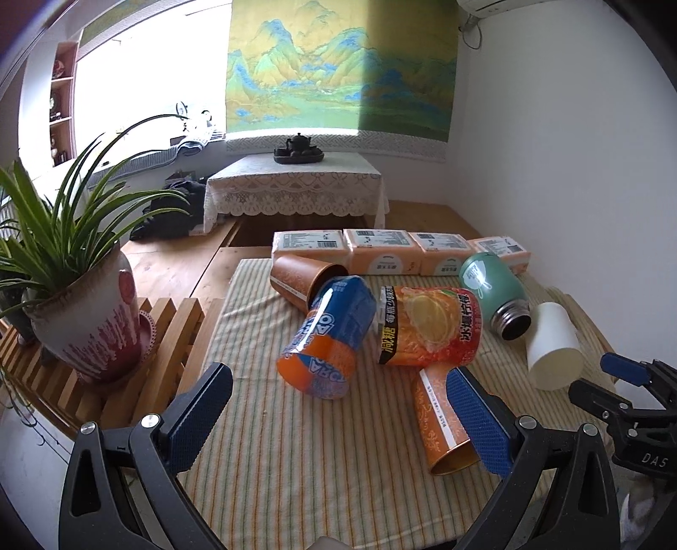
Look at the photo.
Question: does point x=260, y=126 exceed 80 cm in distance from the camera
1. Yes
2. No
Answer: 1.

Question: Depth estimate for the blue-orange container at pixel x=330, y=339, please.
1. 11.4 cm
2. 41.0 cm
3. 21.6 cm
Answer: 3.

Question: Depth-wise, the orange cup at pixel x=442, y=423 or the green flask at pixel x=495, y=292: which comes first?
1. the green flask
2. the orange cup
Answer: 2.

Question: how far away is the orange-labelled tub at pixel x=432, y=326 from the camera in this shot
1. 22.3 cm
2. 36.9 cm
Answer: 1.

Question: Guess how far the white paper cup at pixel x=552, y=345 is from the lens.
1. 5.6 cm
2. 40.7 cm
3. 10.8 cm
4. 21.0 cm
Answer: 4.

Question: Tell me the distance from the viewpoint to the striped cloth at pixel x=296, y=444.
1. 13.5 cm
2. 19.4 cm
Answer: 2.

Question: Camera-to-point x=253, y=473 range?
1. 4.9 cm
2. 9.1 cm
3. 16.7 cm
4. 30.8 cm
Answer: 3.

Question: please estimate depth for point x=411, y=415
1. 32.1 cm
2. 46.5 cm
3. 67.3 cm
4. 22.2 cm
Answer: 4.

